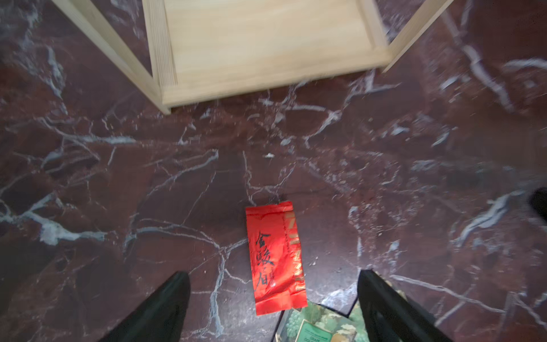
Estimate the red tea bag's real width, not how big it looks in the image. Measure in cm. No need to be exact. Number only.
5
